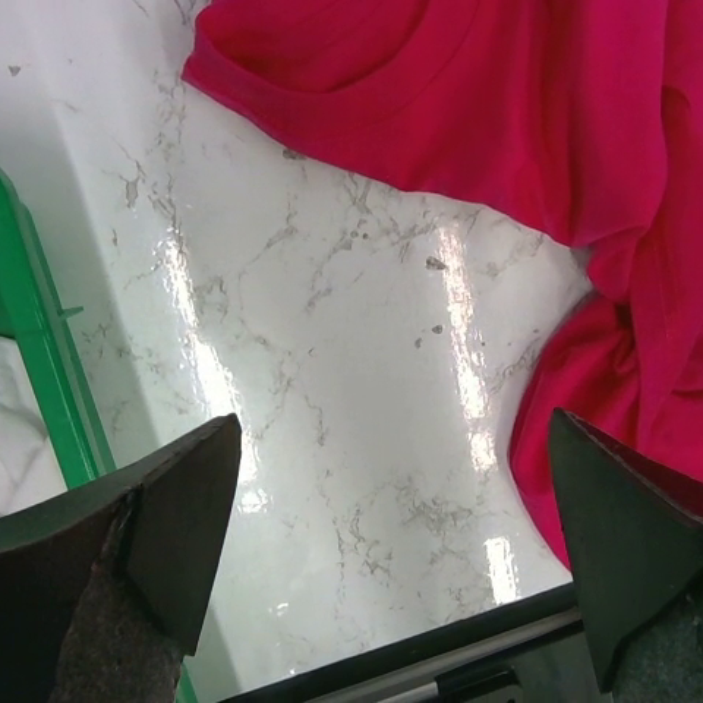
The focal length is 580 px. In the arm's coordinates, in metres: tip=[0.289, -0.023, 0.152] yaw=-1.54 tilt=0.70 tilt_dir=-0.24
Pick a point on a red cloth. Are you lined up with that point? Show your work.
Red cloth: pixel (677, 138)
Going straight down, the gripper lands at: (331, 332)
Offset right in the image ≈ 0.151 m
Offset up in the image ≈ 0.088 m
Image right, in the arm's axes = (cos(yaw), sin(yaw)) = (cos(-1.54), sin(-1.54)) = (0.031, -1.000)
Image up, in the arm's axes = (-sin(yaw), cos(yaw)) = (1.000, 0.031)
Move = offset right × image right + offset up × image up = 0.151 × (0.031, -1.000) + 0.088 × (1.000, 0.031) = (0.093, -0.148) m
New position = tip + move = (0.289, -0.023) + (0.093, -0.148) = (0.382, -0.171) m
Length of the move = √(0.093² + (-0.148)²) = 0.175 m
Lined up (within 0.02 m)? 0.175 ≥ 0.02, so no
